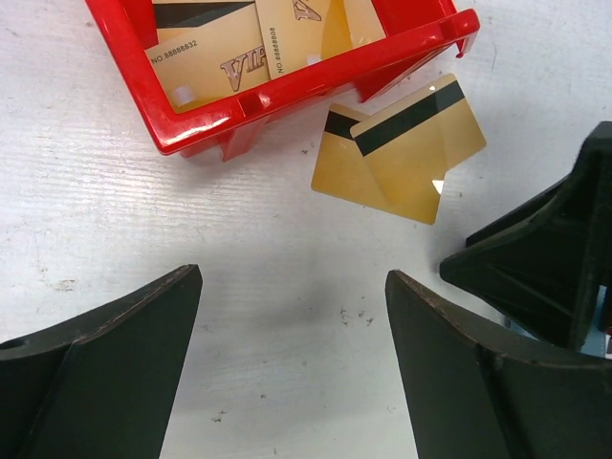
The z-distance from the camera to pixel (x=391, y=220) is 9 inches.
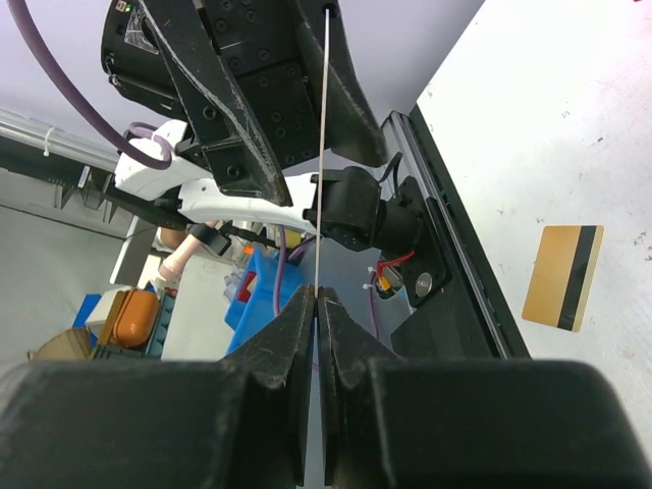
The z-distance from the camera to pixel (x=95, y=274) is 111 inches.
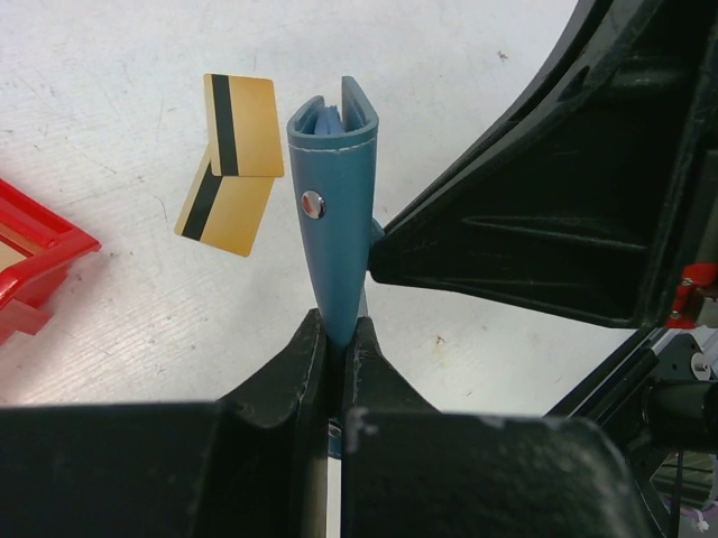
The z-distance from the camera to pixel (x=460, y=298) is 15 inches.
